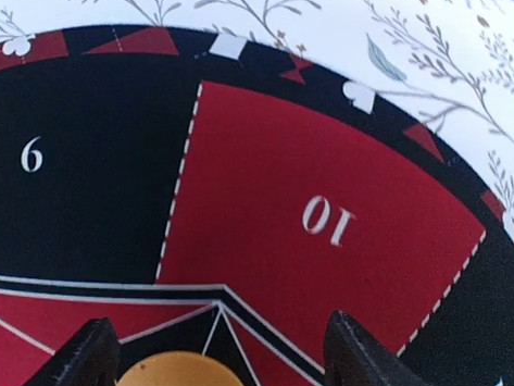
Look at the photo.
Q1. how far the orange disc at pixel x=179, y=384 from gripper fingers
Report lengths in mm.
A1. approximately 34 millimetres

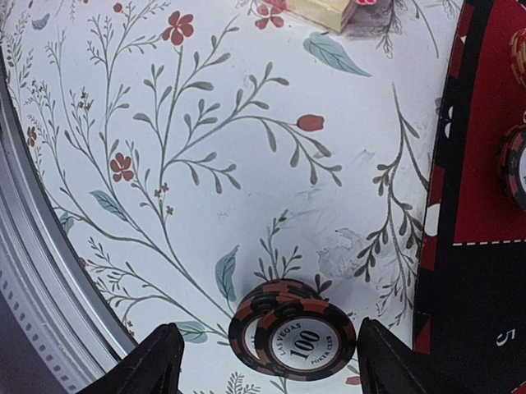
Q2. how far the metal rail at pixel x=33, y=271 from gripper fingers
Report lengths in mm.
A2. approximately 189 millimetres

